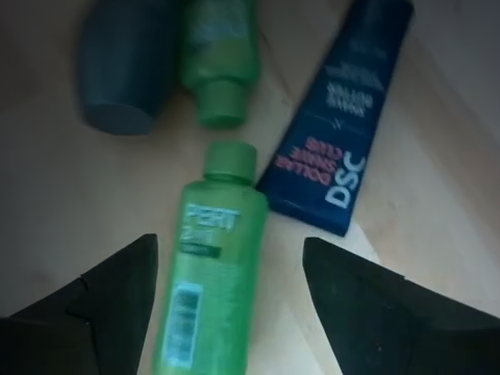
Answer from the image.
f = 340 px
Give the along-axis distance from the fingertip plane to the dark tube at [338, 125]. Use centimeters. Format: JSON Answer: {"estimate_cm": 7.6}
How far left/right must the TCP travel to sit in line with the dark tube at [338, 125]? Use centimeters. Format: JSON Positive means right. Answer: {"right_cm": 6.0}
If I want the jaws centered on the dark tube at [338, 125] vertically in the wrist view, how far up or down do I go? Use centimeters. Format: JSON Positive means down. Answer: {"down_cm": -2.8}
